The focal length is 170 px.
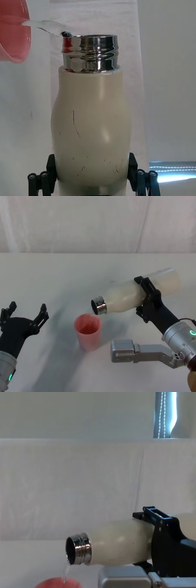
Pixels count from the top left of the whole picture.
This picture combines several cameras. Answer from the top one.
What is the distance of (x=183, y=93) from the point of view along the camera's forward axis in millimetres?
733

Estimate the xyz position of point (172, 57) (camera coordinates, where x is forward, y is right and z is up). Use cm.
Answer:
(71.1, 29.3, 16.0)

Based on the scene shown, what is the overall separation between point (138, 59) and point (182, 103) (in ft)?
0.95

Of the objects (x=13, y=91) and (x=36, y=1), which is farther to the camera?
(x=36, y=1)

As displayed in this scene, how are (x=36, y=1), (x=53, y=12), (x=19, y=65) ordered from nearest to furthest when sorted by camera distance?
1. (x=19, y=65)
2. (x=36, y=1)
3. (x=53, y=12)

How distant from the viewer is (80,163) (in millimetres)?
134

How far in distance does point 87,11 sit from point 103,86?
23.46 inches

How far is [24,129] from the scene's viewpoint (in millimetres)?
319

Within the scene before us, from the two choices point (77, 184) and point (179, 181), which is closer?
point (77, 184)

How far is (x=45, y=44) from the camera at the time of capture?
1.646 ft

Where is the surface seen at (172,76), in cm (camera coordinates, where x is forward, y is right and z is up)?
(72.0, 30.1, 8.6)

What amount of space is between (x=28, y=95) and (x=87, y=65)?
27.3 cm

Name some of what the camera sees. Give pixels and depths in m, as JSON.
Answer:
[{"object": "thermos", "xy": [90, 135], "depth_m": 0.124}]

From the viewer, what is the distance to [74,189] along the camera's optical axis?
0.14 meters

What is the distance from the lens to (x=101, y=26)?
62.2 centimetres

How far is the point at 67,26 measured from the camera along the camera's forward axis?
24.36 inches

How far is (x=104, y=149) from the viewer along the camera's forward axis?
0.422 feet

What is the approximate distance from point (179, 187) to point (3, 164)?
80.8 cm
